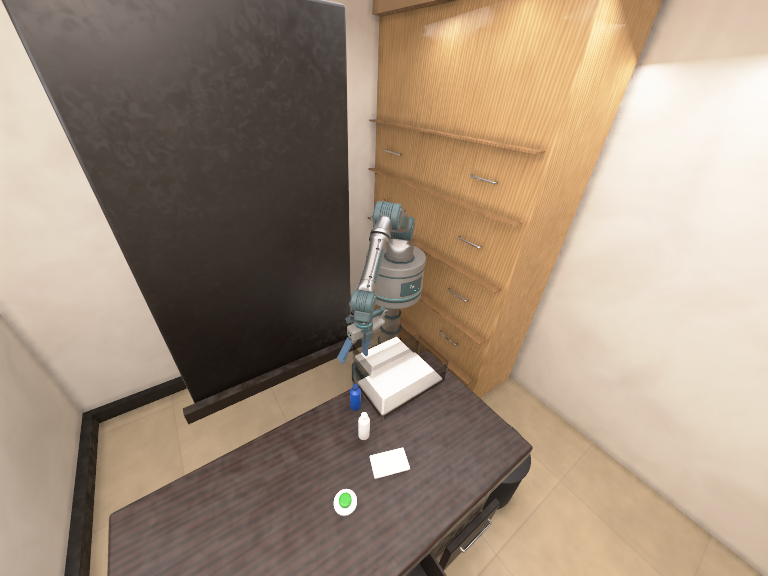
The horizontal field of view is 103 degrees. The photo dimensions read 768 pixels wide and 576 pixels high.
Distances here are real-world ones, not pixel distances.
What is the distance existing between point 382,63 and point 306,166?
1327 mm

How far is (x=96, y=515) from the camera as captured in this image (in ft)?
5.110

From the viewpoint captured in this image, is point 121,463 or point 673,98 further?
point 121,463

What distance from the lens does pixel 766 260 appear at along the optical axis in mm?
1190

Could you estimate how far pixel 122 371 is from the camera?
194.3cm

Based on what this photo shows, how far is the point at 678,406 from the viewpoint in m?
1.567

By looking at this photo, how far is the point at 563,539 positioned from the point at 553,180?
179.9cm

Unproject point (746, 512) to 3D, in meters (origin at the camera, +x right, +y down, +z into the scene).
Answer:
(1.748, 1.082, 1.465)

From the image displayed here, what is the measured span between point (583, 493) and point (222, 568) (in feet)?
6.185

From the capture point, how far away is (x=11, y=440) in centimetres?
127.4

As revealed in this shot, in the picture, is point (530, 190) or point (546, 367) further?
point (546, 367)

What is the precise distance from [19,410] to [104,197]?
134.6 centimetres

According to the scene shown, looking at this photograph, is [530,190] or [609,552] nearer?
[530,190]

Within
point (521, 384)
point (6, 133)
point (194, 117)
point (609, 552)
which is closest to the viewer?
point (194, 117)

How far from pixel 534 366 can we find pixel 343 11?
227.9cm

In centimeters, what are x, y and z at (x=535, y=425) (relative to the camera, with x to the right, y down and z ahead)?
(104.6, 94.9, 209.7)

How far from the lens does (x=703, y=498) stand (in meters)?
1.594

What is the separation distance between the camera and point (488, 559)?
148.4 centimetres

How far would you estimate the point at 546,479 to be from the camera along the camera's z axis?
1806 millimetres

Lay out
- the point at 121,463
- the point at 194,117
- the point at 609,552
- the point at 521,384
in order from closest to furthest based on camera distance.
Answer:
the point at 194,117
the point at 609,552
the point at 121,463
the point at 521,384

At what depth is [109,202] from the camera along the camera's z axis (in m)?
0.814

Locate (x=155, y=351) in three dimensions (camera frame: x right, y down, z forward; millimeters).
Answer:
(-1507, 419, 2004)

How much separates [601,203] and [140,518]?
7.513ft
